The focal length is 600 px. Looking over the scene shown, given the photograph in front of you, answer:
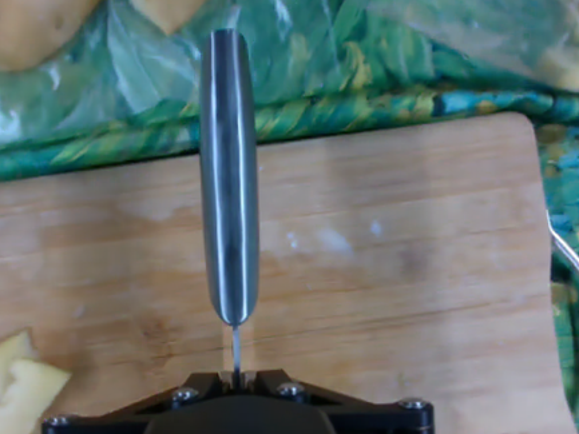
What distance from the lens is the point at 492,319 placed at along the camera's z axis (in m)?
0.301

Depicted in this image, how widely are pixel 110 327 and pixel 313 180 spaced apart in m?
0.123

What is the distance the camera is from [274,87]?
1.024ft

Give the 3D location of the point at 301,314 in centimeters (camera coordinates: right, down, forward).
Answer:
(0.6, 4.8, 29.6)

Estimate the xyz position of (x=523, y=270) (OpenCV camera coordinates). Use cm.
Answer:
(11.3, 2.6, 30.3)

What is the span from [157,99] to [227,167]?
0.164 m

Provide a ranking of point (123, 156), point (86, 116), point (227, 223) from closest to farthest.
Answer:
point (227, 223)
point (123, 156)
point (86, 116)

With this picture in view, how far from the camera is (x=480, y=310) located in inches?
11.84

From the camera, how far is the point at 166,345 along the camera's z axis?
291mm

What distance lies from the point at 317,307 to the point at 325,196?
5.4 centimetres

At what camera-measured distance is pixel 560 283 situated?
1.029 ft

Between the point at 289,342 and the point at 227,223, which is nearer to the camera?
the point at 227,223

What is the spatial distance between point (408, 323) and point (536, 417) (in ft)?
0.247

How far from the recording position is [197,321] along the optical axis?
0.959 ft

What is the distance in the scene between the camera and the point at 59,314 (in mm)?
288

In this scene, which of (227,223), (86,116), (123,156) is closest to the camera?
(227,223)

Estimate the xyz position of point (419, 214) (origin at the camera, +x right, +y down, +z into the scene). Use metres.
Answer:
(0.063, -0.001, 0.301)

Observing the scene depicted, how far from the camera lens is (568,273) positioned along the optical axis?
0.314 m

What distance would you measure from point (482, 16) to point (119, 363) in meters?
0.254

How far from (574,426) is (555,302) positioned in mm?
60

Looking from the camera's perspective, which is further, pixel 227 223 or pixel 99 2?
pixel 99 2

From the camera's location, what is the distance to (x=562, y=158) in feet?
1.046
